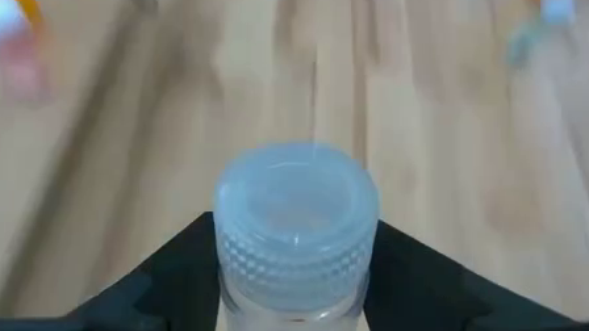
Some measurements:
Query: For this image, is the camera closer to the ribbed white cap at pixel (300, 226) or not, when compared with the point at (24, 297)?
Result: yes
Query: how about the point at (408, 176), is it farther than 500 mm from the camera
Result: no
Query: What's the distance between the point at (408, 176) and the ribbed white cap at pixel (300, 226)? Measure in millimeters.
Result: Somewhere around 279 mm.
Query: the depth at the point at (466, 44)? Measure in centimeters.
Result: Approximately 43.6 cm.
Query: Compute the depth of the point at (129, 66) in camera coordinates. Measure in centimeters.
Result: Around 33.9 cm.
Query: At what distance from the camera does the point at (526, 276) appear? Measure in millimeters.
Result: 314 mm, roughly.
